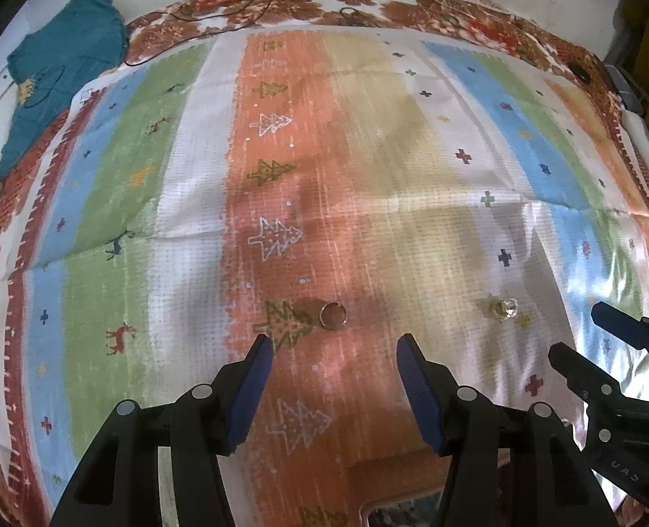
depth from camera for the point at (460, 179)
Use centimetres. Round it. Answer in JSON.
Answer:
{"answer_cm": 23}
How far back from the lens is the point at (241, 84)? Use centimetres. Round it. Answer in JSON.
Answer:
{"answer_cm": 28}
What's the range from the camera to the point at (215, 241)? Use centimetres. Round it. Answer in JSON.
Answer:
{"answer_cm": 20}
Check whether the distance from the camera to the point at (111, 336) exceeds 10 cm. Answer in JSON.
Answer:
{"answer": true}
